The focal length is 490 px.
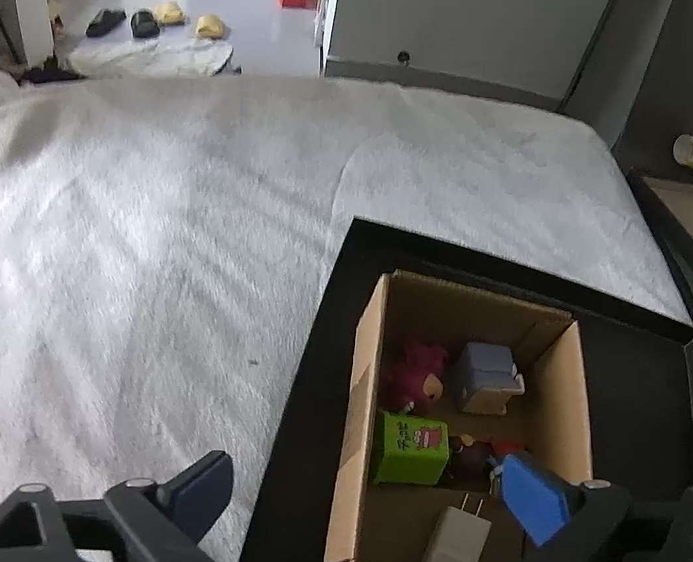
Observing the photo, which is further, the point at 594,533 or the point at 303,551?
the point at 303,551

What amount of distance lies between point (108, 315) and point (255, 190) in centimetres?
19.8

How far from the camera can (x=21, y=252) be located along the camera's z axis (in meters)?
0.407

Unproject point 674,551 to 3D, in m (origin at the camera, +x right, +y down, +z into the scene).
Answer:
(0.054, 0.043, 0.053)

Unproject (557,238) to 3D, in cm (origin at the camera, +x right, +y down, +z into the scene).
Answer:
(24.0, -5.5, 49.7)

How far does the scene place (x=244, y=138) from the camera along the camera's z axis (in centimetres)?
54.6

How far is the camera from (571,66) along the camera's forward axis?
52.77 inches

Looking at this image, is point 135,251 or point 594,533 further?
point 135,251

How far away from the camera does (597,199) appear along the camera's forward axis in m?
0.566

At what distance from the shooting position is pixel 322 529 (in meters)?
0.275

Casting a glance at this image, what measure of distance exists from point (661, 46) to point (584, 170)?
52.9 cm

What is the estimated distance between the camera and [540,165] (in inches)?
23.44

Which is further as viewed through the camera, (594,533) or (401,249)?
(401,249)

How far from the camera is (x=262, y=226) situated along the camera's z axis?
17.60 inches

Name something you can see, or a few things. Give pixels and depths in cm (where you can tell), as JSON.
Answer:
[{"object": "white plug adapter", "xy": [455, 538], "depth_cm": 25.1}, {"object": "open cardboard box", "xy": [566, 400]}, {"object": "blue-grey block", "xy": [484, 377], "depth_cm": 31.2}, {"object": "black tray", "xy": [639, 375], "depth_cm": 37.8}, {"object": "white bed cover", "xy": [112, 264], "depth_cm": 40.4}, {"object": "pink plush toy", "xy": [413, 372], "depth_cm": 33.6}]

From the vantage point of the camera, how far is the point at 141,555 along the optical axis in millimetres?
65

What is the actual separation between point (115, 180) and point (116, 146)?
0.073m

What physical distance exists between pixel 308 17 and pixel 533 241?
1796mm
